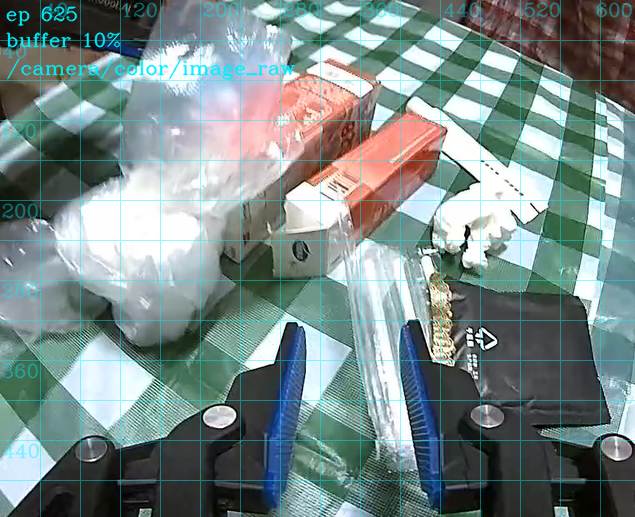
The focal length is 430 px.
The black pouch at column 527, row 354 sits 17 centimetres from the camera.
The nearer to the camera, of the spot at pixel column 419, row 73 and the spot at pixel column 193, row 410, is the spot at pixel column 193, row 410.
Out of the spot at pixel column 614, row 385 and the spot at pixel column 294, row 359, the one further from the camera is the spot at pixel column 614, row 385.
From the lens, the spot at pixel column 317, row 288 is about 20 centimetres away.
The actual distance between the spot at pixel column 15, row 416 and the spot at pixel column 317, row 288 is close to 15 centimetres.
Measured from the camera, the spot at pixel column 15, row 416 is 14 centimetres away.
